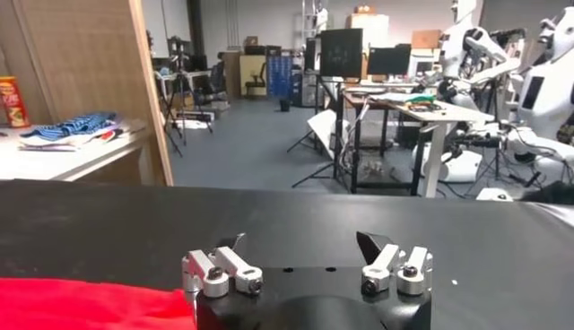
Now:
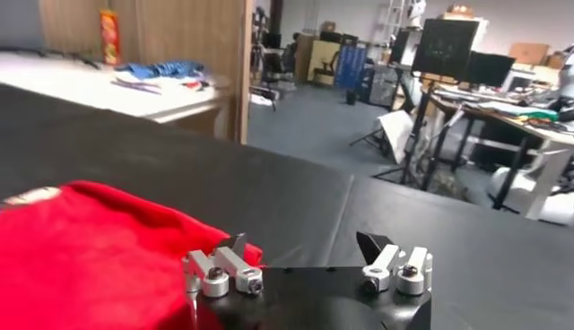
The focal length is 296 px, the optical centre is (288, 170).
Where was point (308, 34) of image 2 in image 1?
[233, 51]
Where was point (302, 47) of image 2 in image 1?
[230, 65]
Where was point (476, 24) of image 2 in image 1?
[361, 29]
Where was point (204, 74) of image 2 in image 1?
[116, 122]
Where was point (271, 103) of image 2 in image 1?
[206, 125]
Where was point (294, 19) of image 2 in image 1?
[217, 38]
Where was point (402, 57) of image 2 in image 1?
[314, 64]
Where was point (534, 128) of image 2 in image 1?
[414, 112]
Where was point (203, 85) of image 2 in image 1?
[117, 133]
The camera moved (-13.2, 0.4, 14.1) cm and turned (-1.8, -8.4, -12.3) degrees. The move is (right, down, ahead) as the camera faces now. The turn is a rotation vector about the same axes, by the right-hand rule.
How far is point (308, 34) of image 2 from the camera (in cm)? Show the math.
In image 1: (233, 51)
Lens distortion: small
Corrected for the turn = (233, 51) rotated by (1.8, 8.4, 12.3) degrees = (304, 37)
Parallax in x = 304 - 308 = -4 px, too small to triangulate
Estimated depth ≈ 682.8 cm
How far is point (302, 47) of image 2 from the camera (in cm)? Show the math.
In image 1: (230, 65)
Lens distortion: small
Corrected for the turn = (230, 65) rotated by (1.8, 8.4, 12.3) degrees = (298, 50)
Parallax in x = 298 - 302 = -4 px, too small to triangulate
Estimated depth ≈ 692.3 cm
